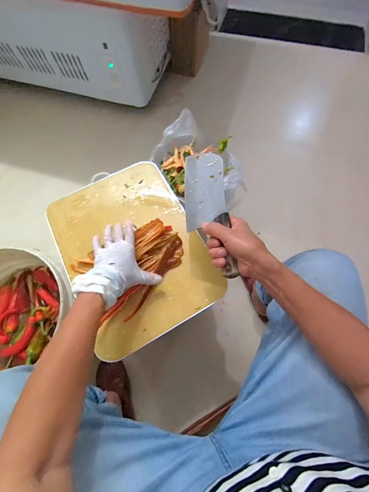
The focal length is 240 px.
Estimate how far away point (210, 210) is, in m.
0.409
